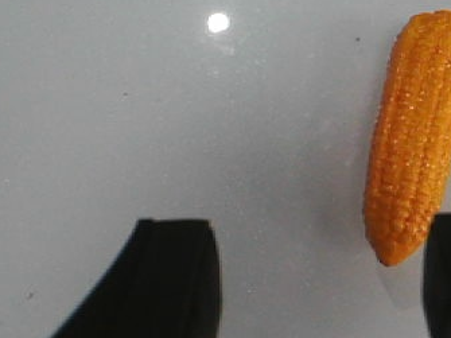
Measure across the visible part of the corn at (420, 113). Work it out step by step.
Physical size ≈ 13.7 cm
Edge pixels: (381, 263), (448, 9)
Size in the image = √((448 − 381)² + (263 − 9)²) = 263 px
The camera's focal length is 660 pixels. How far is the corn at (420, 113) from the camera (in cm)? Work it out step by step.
Depth = focal length × physical size ÷ size in the image = 660 × 13.7 ÷ 263 = 34.4 cm
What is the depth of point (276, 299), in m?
0.34
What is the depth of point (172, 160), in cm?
36.9
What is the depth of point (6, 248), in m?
0.35
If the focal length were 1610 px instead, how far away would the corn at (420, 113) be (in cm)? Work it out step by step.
Depth = focal length × physical size ÷ size in the image = 1610 × 13.7 ÷ 263 = 83.9 cm
